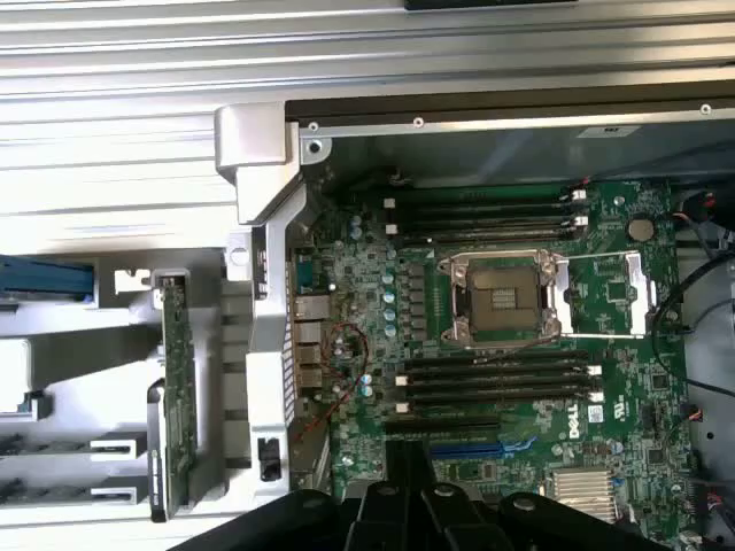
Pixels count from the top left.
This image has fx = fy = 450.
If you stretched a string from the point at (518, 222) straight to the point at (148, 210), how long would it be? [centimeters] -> Approx. 31.1 cm
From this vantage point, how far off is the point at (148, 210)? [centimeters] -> Approx. 38.7 cm
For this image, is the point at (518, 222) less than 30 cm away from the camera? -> No
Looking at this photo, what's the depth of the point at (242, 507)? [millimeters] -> Approx. 373 mm
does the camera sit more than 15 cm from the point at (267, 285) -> Yes
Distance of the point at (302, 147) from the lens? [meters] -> Approx. 0.216 m
